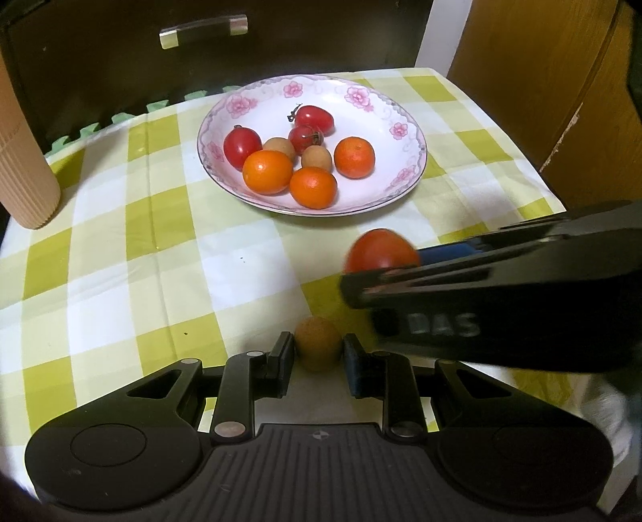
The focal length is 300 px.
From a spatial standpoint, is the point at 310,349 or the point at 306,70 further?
the point at 306,70

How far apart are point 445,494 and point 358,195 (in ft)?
0.680

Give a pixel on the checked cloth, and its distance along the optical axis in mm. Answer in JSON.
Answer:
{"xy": [120, 257], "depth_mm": 185}

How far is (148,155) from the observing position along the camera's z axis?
0.234 metres

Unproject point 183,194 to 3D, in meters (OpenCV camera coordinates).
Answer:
(-0.109, -0.062, 0.217)

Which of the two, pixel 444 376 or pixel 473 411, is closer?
pixel 473 411

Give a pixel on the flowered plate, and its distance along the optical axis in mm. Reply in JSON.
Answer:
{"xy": [385, 193], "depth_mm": 206}

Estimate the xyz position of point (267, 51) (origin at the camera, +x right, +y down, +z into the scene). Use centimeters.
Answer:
(-6.0, -25.2, 27.2)

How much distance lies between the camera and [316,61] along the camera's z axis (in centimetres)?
30.3

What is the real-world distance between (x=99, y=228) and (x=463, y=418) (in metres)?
0.262

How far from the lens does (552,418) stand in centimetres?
5.2

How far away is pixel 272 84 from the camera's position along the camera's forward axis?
252 mm

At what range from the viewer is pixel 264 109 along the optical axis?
25.4 cm

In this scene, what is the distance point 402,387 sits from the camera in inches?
3.16

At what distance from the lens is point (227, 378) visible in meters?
0.087

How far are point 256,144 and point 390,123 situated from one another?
0.128 metres

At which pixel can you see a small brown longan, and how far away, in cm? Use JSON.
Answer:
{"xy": [318, 345], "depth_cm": 14.6}

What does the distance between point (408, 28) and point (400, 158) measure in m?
0.229

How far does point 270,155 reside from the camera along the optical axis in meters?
0.192

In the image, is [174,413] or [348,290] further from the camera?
[348,290]
